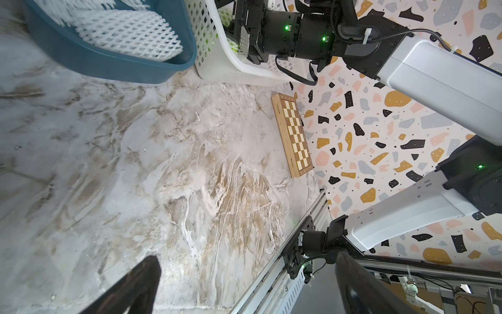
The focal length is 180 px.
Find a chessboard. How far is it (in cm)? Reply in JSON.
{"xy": [283, 101], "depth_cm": 52.4}
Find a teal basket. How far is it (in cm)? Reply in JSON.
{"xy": [84, 58], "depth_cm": 16.6}
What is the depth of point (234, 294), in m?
0.296
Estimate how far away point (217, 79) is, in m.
0.331
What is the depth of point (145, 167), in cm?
22.8
